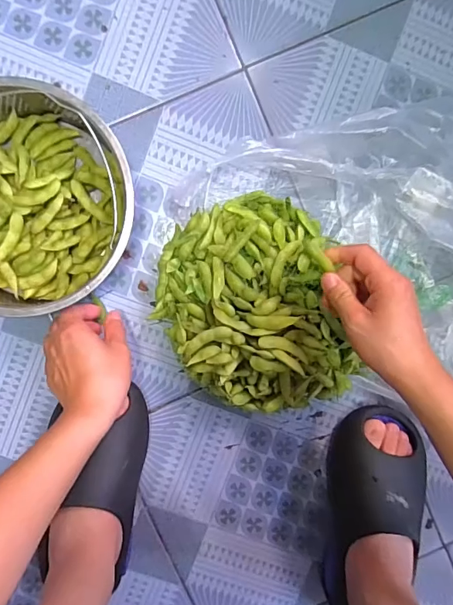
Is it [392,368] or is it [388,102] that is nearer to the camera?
[392,368]

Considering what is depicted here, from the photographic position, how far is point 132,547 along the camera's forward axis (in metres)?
0.50

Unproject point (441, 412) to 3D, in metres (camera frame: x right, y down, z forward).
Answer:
(0.161, 0.083, 0.324)

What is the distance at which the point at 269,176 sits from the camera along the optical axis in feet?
1.58

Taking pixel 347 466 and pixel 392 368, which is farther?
pixel 347 466

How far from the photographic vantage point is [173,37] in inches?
18.36

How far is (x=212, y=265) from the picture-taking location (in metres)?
0.43

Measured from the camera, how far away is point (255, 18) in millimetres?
470

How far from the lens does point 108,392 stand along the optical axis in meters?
0.37

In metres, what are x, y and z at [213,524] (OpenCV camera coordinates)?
(-0.015, 0.260, 0.506)

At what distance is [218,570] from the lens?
1.679ft

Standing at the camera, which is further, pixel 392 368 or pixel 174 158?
pixel 174 158

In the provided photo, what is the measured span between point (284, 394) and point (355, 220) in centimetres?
20.6

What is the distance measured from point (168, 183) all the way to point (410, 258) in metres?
0.29

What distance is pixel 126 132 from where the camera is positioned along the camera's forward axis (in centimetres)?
46.8

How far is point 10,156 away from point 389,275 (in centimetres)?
39.1

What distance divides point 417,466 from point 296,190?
332 millimetres

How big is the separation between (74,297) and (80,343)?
5.0cm

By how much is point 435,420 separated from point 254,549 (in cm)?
30.1

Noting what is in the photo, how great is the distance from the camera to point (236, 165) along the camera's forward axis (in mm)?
476

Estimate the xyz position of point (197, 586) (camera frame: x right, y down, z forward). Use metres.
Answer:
(-0.034, 0.335, 0.511)

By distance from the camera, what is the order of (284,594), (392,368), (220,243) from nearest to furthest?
1. (392,368)
2. (220,243)
3. (284,594)

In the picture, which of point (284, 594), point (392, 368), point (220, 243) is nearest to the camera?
point (392, 368)
